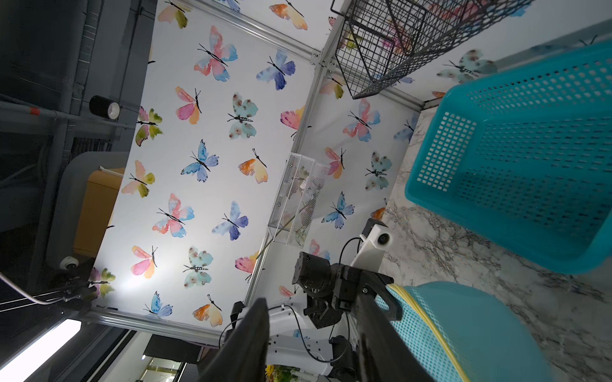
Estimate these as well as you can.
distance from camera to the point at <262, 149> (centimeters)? It's roughly 79.6 centimeters from the lens.
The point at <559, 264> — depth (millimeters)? Roughly 241 millimeters from the viewpoint.
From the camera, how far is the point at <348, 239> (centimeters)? I'd estimate 88.5 centimeters.
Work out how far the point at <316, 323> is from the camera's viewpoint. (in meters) The point at <316, 323> sits about 0.410 meters away.
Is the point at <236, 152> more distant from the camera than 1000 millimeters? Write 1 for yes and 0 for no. 0
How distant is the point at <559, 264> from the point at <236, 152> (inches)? About 31.5 inches, straight-line.
